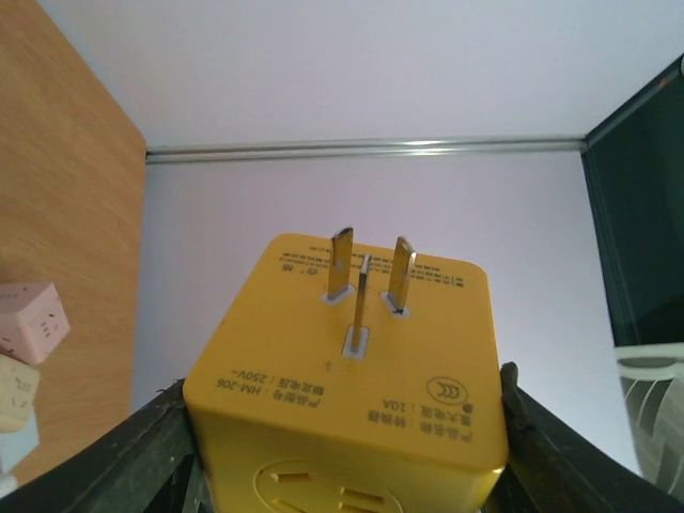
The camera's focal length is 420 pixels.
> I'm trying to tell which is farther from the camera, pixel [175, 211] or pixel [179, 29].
Farther: pixel [175, 211]
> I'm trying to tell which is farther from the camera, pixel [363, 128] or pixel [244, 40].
Farther: pixel [363, 128]
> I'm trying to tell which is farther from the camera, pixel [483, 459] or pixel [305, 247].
Farther: pixel [305, 247]
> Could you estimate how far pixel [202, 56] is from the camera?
About 62.5cm.
